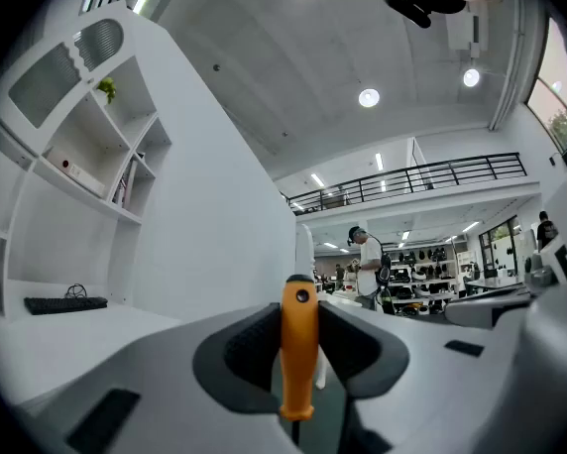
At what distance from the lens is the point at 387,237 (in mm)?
4603

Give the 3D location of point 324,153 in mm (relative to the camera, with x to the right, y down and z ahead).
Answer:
(1447, -2697, 4977)

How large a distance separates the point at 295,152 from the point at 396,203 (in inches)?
152.72

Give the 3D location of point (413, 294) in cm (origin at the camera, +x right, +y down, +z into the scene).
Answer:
(285.2, 149.6, 239.4)

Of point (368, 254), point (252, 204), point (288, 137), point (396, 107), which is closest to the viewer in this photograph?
point (368, 254)

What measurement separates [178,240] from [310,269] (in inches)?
46.32

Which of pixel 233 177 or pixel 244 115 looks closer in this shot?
pixel 233 177

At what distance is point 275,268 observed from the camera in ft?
6.690

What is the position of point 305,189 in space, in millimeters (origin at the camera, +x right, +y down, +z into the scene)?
(1052, -1791, 6981)

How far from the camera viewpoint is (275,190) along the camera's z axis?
227.9 centimetres

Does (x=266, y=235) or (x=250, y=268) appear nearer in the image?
(x=250, y=268)

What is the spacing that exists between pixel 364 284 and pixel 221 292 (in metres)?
1.526

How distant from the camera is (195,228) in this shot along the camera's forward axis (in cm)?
123.3

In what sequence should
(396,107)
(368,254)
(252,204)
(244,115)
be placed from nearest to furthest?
(368,254) → (252,204) → (396,107) → (244,115)

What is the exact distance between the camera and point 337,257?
268.11 inches

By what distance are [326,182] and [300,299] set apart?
6935 mm

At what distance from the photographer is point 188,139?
121.0 centimetres

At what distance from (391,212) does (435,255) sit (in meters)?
1.536

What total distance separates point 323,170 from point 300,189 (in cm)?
155.2

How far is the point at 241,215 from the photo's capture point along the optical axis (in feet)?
5.518

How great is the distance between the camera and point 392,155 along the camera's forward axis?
4.464m

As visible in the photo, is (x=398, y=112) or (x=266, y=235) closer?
(x=266, y=235)

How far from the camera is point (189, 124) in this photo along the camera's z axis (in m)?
1.210
